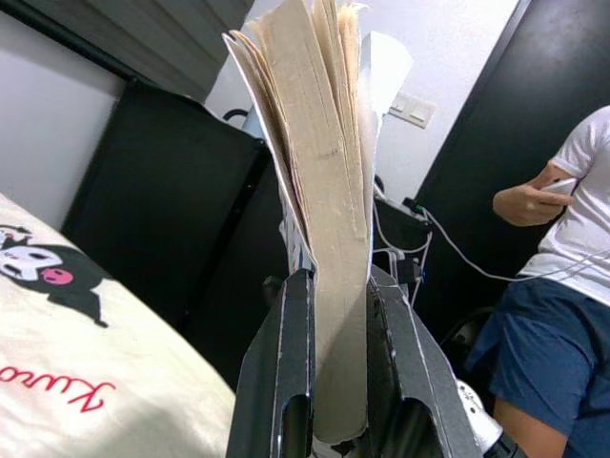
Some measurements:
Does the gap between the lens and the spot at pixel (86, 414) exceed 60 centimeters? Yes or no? No.
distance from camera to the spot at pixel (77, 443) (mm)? 251 millimeters.
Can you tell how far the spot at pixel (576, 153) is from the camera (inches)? 36.9 inches.
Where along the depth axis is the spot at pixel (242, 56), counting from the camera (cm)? 11.5 centimeters.
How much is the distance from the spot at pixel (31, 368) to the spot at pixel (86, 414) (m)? 0.058 meters.
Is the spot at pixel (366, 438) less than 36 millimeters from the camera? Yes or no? No.
